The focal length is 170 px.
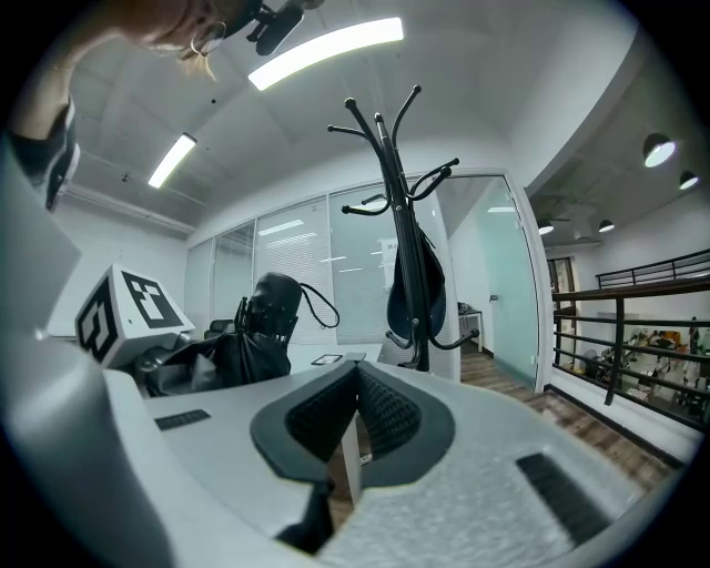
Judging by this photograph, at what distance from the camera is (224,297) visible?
2.19 m

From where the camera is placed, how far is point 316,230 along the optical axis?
69.51 inches

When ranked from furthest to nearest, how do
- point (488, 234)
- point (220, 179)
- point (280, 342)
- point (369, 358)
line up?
point (220, 179) → point (488, 234) → point (369, 358) → point (280, 342)

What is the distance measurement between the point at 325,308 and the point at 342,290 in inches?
10.14

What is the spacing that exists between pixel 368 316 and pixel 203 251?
317.1 centimetres

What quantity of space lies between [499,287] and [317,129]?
3344 millimetres

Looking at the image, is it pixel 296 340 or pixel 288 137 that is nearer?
pixel 296 340

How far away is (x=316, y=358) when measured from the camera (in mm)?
1150

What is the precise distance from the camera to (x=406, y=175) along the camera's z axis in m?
1.56

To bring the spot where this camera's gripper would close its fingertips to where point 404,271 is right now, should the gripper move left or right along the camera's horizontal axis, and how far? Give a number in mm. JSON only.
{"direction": "right", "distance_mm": 111}

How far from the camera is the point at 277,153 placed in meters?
2.12

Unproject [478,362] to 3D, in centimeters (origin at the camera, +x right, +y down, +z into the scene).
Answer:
(191.8, 129.8, 214.4)

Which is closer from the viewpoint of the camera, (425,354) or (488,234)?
(425,354)

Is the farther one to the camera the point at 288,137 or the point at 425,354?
the point at 288,137

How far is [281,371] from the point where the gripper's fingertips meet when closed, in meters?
0.06

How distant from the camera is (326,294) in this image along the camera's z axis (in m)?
1.65

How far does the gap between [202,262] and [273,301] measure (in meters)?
3.56

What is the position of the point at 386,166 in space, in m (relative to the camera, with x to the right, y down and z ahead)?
(0.075, -0.287, 0.373)

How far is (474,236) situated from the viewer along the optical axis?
2.07 meters

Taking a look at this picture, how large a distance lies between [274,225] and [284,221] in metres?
0.16

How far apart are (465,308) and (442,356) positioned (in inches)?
62.64

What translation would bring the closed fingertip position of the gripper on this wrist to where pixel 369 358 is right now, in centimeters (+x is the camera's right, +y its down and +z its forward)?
(9.4, 48.2, 96.4)

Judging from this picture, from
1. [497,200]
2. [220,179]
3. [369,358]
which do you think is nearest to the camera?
[369,358]

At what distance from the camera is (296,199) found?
6.206 feet

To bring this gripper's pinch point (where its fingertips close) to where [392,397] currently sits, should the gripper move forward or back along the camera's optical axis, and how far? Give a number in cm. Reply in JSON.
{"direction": "back", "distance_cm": 3.5}

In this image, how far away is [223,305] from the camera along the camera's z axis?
7.165ft

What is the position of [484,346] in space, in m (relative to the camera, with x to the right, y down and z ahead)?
(2.140, 1.122, 2.311)
